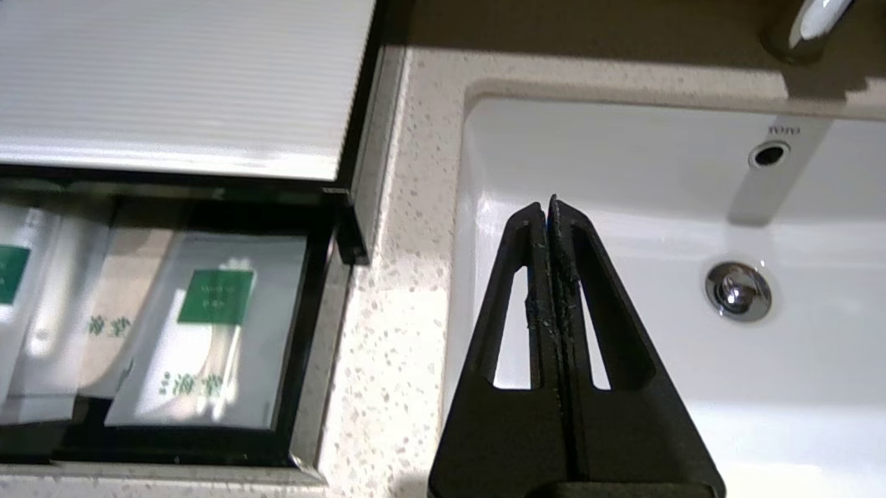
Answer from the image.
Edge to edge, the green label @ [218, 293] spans 3 centimetres.
